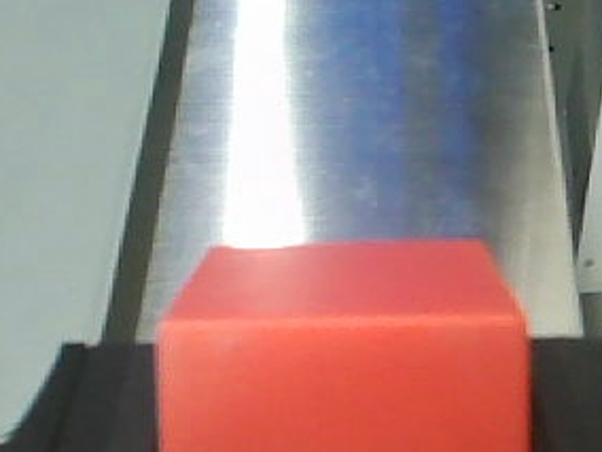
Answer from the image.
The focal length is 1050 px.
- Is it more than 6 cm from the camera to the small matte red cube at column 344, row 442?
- Yes
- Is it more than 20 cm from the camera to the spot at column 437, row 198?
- Yes
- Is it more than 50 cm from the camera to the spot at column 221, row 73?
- No
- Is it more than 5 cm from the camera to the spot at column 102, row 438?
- Yes
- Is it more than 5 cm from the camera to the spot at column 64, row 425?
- Yes
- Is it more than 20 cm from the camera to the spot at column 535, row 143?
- Yes
